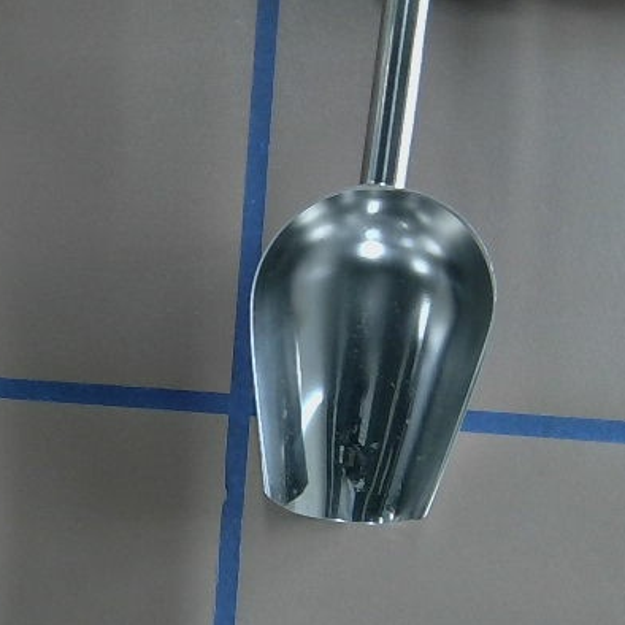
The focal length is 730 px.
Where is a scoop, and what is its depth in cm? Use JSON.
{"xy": [371, 370], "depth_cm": 30.9}
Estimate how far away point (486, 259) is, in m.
0.288
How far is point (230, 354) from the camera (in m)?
0.344
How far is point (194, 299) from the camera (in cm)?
34.6
